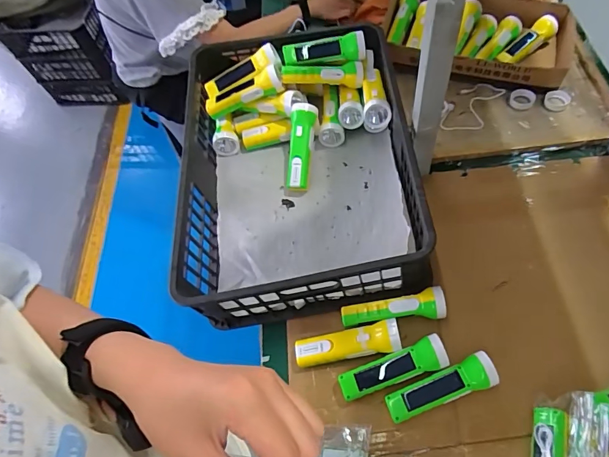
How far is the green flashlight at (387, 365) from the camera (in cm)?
60.9
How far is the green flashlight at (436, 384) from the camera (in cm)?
59.6
